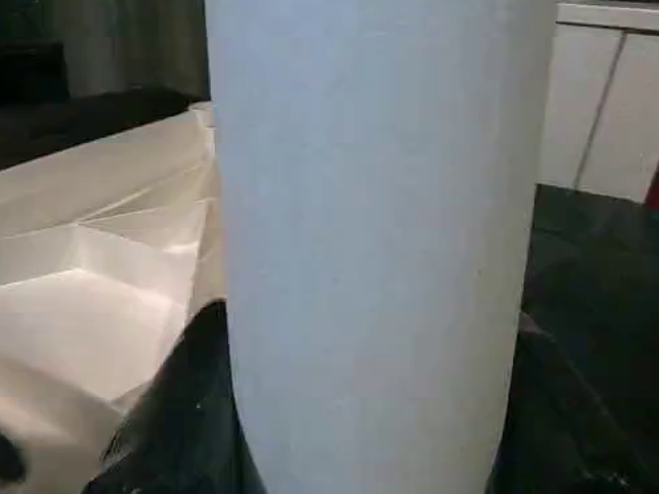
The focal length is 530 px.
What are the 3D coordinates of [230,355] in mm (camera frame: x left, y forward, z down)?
(15, 75, 16)

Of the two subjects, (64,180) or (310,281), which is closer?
(310,281)

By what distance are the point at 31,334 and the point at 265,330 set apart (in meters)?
0.243

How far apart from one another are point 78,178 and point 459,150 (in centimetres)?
45.9

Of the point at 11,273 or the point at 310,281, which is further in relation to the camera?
the point at 11,273

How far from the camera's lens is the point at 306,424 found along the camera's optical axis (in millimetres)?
66

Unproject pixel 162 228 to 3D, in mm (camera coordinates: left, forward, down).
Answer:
(121, 377, -14)

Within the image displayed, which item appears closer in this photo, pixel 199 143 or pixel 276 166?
pixel 276 166

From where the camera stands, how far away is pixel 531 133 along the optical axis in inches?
2.46

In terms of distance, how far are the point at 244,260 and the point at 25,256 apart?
30.6 centimetres

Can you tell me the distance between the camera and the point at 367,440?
65mm

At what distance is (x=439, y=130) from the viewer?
0.055 metres

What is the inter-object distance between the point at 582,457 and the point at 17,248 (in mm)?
342

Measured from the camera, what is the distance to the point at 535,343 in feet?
0.262

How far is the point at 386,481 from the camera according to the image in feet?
0.220

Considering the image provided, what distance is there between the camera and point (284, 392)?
66mm

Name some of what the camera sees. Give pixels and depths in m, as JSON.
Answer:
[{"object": "leg", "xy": [377, 216], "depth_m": 0.057}]

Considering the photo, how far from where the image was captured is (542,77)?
0.062 metres
